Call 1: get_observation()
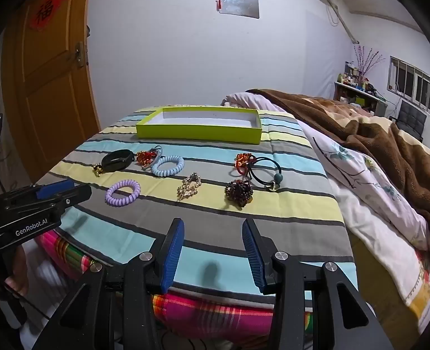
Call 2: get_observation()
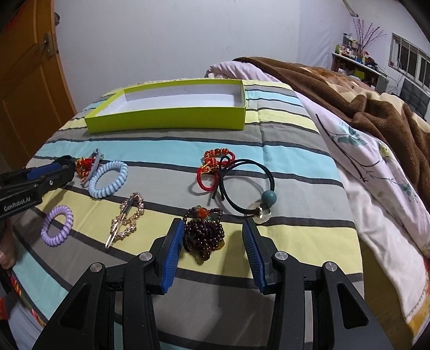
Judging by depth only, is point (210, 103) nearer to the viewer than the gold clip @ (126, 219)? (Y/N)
N
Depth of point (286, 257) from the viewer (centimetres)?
7.3 centimeters
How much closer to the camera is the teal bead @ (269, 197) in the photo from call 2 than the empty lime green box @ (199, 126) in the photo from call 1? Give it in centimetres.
19.6 centimeters
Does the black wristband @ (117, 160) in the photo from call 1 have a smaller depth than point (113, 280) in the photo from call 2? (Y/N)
N
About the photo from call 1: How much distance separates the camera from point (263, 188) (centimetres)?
23.3 centimeters
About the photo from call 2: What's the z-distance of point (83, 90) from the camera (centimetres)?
94.0 centimeters
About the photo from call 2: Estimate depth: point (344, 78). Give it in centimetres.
71.5 centimeters
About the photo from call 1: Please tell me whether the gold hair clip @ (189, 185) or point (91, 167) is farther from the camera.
Point (91, 167)
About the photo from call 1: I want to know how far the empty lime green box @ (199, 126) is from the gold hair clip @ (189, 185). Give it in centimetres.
14.7 centimeters
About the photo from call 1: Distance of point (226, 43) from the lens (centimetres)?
116.9 centimeters
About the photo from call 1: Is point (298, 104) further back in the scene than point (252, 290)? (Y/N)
Y
